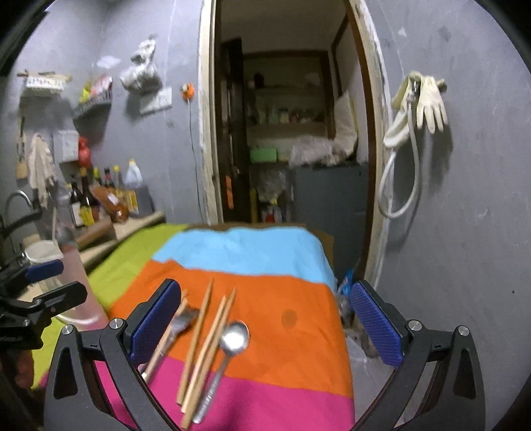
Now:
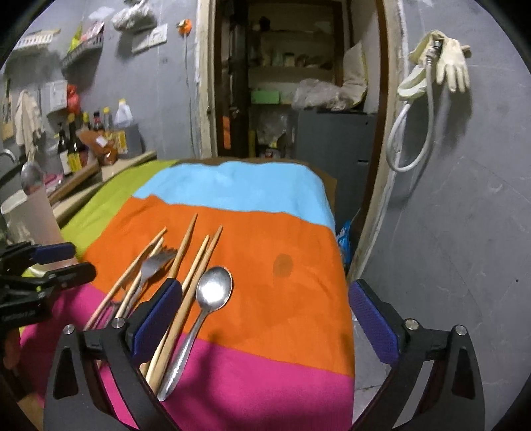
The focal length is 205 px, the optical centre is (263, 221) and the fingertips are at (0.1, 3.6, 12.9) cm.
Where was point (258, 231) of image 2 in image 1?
[267, 291]
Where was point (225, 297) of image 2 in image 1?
[244, 344]
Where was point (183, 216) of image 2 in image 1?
[201, 280]
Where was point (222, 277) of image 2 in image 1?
[240, 330]
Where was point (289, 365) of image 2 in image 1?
[298, 390]
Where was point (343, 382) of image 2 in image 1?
[343, 401]
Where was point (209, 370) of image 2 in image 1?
[235, 397]
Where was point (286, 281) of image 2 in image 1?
[292, 330]
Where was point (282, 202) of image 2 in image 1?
[285, 265]
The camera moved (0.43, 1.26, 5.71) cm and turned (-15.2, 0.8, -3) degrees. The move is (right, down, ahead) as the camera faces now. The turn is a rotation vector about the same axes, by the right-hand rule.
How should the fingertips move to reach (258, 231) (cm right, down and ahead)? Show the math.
Match in image 1: (267, 291)
Lens distortion: small
With the camera's turn undone = (267, 291) rotated by (15.2, -0.8, 3) degrees = (262, 234)
Shift in x = 262 − 258 = 4 px, too small to triangulate
Estimated depth ≈ 25.9 cm
Right of the camera = (x − centre x) × depth / focal length = (258 − 263) × 25.9 / 205 = -0.6 cm
Down from the camera = (y − centre y) × depth / focal length = (231 − 221) × 25.9 / 205 = 1.3 cm
From the fingertips = (right, down, depth) − fingertips = (-0.6, 1.3, 25.9) − (0.1, 3.6, 12.9) = (-0.7, -2.3, 13.0) cm
Between the fingers? no
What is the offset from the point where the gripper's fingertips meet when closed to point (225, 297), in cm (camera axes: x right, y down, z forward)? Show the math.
Match in image 1: (244, 344)
Lens distortion: too large to triangulate
Estimated depth ≈ 17.8 cm
Right of the camera ≈ -3.6 cm
Down from the camera ≈ 7.0 cm
From the fingertips = (right, down, depth) − fingertips = (-3.6, 7.0, 17.8) − (0.1, 3.6, 12.9) = (-3.7, 3.4, 4.9) cm
Between the fingers? no
